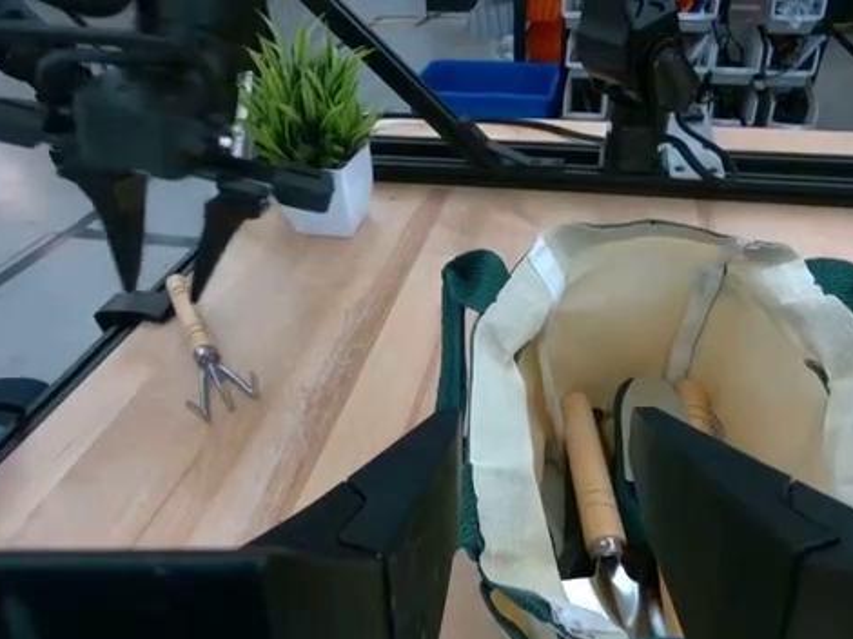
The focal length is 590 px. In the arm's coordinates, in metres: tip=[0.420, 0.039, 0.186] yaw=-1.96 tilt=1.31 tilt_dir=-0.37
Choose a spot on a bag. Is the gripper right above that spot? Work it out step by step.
Bag: at (663, 300)
Going straight down, the gripper lands at: (539, 591)
Error right in the picture ≈ 0.067 m
Error up in the picture ≈ 0.154 m
Picture right, in the arm's axes = (cos(yaw), sin(yaw)) = (cos(-1.96), sin(-1.96)) = (-0.379, -0.925)
Picture up, in the arm's axes = (-sin(yaw), cos(yaw)) = (0.925, -0.379)
Move = error right × picture right + error up × picture up = 0.067 × (-0.379, -0.925) + 0.154 × (0.925, -0.379) = (0.117, -0.120) m
Target = tip + move = (0.420, 0.039) + (0.117, -0.120) = (0.537, -0.081) m
Length of the move = √(0.117² + (-0.120)²) = 0.168 m
Lined up (within 0.02 m)? 0.168 ≥ 0.02, so no
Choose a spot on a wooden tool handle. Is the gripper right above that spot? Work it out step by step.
Wooden tool handle: at (583, 442)
Going straight down, the gripper lands at: (539, 591)
Error right in the picture ≈ 0.030 m
Error up in the picture ≈ 0.126 m
Picture right, in the arm's axes = (cos(yaw), sin(yaw)) = (cos(-1.96), sin(-1.96)) = (-0.379, -0.925)
Picture up, in the arm's axes = (-sin(yaw), cos(yaw)) = (0.925, -0.379)
Move = error right × picture right + error up × picture up = 0.030 × (-0.379, -0.925) + 0.126 × (0.925, -0.379) = (0.105, -0.076) m
Target = tip + move = (0.420, 0.039) + (0.105, -0.076) = (0.525, -0.037) m
Length of the move = √(0.105² + (-0.076)²) = 0.130 m
Lined up (within 0.02 m)? 0.130 ≥ 0.02, so no
